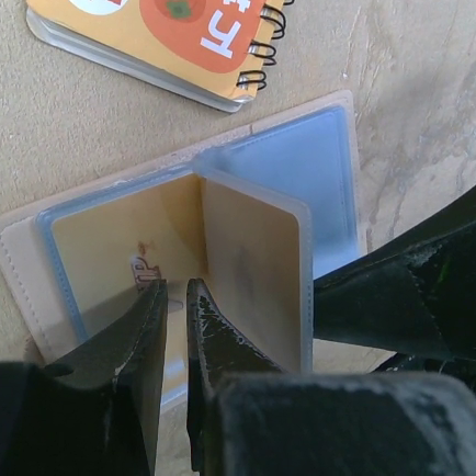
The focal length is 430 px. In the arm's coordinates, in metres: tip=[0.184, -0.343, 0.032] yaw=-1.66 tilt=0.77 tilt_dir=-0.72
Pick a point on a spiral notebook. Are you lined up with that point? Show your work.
Spiral notebook: at (187, 21)
Spot straight below the gripper: (160, 276)
Error right in the image ≈ 0.006 m
Error up in the image ≈ 0.088 m
Image right, in the arm's axes = (cos(yaw), sin(yaw)) = (cos(-1.66), sin(-1.66)) = (-0.089, -0.996)
Image up, in the arm's axes = (-sin(yaw), cos(yaw)) = (0.996, -0.089)
Move = error right * image right + error up * image up = 0.006 * (-0.089, -0.996) + 0.088 * (0.996, -0.089) = (0.087, -0.014) m
Goal = tip + move = (0.184, -0.343) + (0.087, -0.014) = (0.271, -0.357) m
Length of the move = sqrt(0.087^2 + (-0.014)^2) = 0.088 m
Lined up (within 0.02 m)? 0.088 >= 0.02, so no
